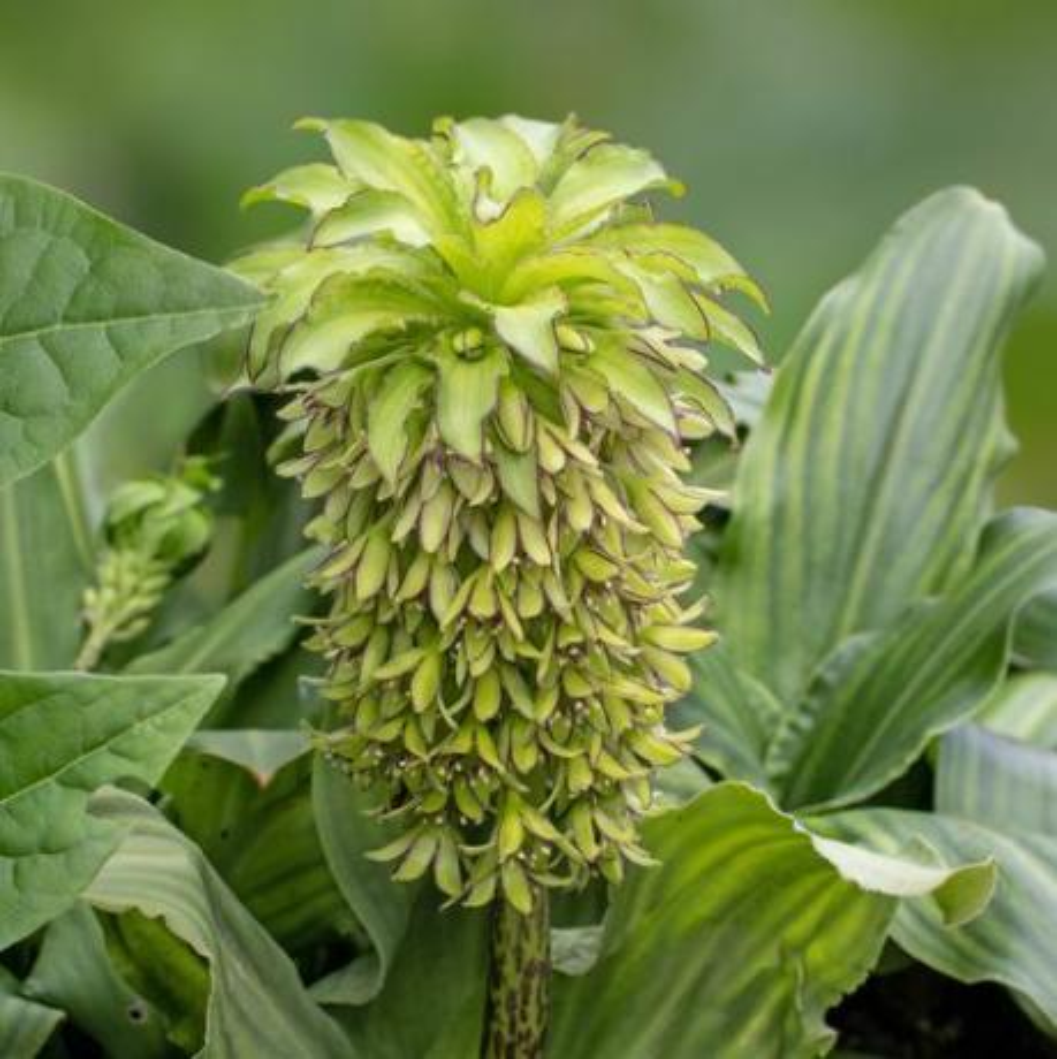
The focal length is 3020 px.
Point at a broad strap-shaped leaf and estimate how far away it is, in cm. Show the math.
Pixel: (873, 443)
Endpoints: (767, 682), (984, 199)
Size in pixels = sqrt((984 - 767)**2 + (682 - 199)**2) = 530 px
Physical size ~ 15.0 cm
Depth = focal length * physical size / size in pixels = 3020 * 15.0 / 530 = 85.5 cm
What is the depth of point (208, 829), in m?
0.751
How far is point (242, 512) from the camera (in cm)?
86.6
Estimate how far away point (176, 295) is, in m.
0.593
